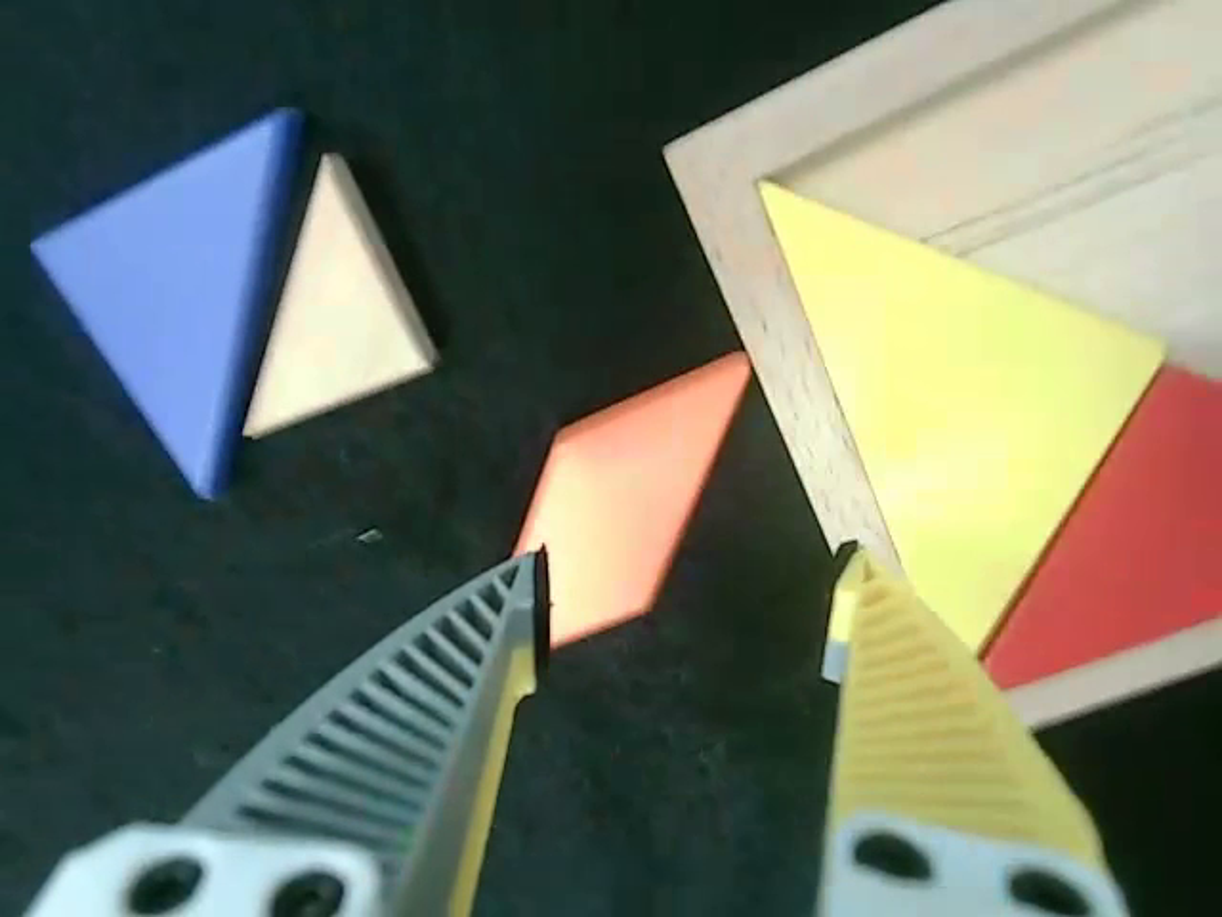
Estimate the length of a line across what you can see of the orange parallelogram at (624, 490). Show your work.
Actual size ≈ 2.7 cm
Edges: (547, 458), (690, 518)
Apparent size = sqrt((690 - 547)^2 + (518 - 458)^2) = 155 px
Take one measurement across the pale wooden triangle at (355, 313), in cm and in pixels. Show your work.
Actual size ≈ 2.3 cm
Edges: (283, 293), (428, 334)
Apparent size = sqrt((428 - 283)^2 + (334 - 293)^2) = 151 px
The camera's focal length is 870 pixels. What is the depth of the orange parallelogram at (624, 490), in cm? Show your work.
Depth = focal length * actual size / apparent size = 870 * 2.7 / 155 = 15.2 cm
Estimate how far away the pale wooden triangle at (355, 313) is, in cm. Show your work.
Depth = focal length * actual size / apparent size = 870 * 2.3 / 151 = 13.3 cm
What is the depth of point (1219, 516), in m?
0.146
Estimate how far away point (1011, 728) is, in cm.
8.9
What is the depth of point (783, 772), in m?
0.176
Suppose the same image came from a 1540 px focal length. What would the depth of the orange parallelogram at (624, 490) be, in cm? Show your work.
Depth = focal length * actual size / apparent size = 1540 * 2.7 / 155 = 26.8 cm
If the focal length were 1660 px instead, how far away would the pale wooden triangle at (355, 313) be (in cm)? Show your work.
Depth = focal length * actual size / apparent size = 1660 * 2.3 / 151 = 25.3 cm
